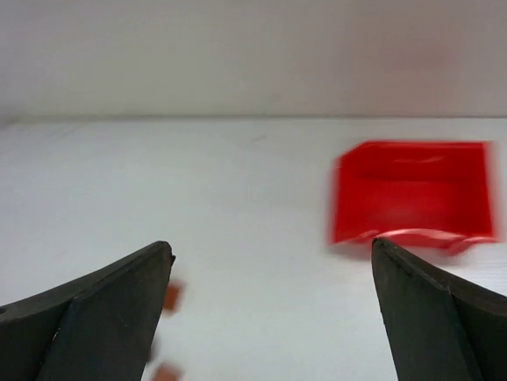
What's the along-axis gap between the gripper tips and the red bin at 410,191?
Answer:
~0.227m.
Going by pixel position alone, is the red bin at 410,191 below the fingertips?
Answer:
No.
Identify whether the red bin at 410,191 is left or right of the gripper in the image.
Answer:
Right.
